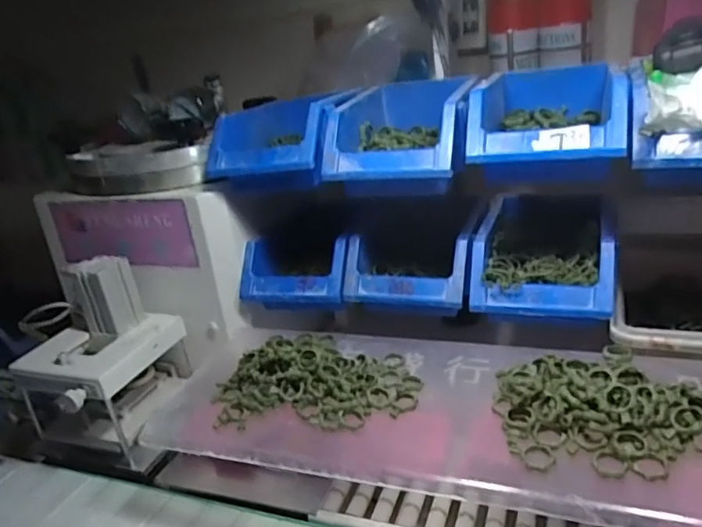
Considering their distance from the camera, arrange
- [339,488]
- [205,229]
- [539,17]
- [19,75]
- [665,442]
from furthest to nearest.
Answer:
[19,75], [539,17], [205,229], [339,488], [665,442]

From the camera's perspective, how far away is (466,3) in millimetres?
789

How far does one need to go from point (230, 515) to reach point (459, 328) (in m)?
0.395

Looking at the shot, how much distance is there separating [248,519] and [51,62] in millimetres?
907

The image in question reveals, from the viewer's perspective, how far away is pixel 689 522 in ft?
1.418

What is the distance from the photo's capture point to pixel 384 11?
89.0 centimetres

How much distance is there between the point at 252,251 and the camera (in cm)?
64.0

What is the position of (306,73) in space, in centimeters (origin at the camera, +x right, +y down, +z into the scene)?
(-6.4, -27.2, 82.4)

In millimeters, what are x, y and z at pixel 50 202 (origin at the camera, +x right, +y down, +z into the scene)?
(-352, -71, 672)

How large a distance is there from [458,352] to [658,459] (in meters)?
0.185

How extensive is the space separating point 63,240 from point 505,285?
50.9 cm

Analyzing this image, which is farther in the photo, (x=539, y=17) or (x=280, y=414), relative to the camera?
(x=539, y=17)

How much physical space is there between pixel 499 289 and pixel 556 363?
100mm

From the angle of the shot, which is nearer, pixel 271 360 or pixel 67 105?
pixel 271 360

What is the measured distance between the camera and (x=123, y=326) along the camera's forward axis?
2.039 ft

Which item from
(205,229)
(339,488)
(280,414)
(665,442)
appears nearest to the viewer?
(665,442)

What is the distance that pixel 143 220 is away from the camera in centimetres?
62.7

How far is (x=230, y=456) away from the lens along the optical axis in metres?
0.445

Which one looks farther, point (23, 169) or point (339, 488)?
point (23, 169)

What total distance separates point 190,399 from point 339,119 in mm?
289

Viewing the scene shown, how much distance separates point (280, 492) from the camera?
0.524 metres

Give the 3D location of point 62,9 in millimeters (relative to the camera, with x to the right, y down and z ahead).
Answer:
(-491, -433, 980)

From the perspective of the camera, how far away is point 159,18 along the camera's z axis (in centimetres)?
103.5
